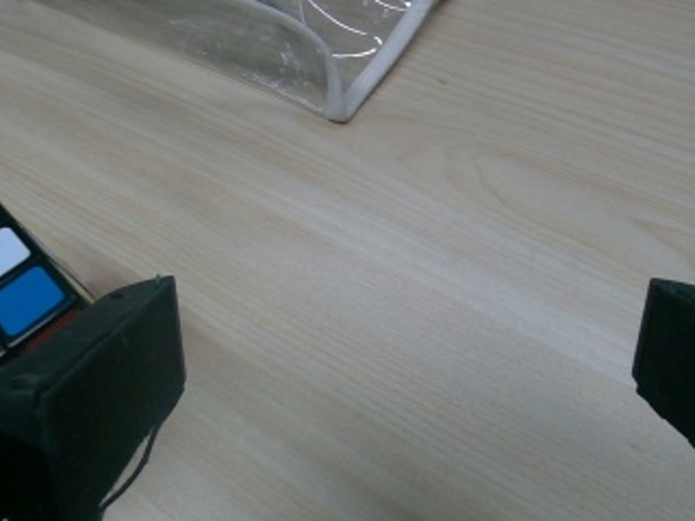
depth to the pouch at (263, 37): 10.4 inches
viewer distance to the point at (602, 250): 7.0 inches
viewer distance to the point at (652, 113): 8.4 inches
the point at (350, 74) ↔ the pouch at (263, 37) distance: 2.5 inches
